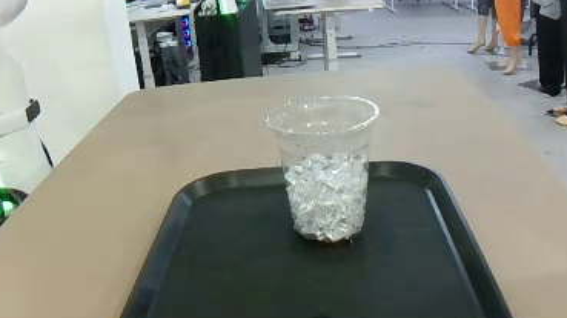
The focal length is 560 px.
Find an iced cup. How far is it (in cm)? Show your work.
Location: (329, 163)
Opposite edges: (322, 97), (322, 240)
Size in the image = 240 − 97 = 143 px
Physical size ≈ 11.5 cm
Depth = focal length × physical size ÷ size in the image = 560 × 11.5 ÷ 143 = 45.0 cm
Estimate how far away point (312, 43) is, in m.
4.646
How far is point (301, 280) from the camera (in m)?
0.404
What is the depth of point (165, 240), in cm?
46.9
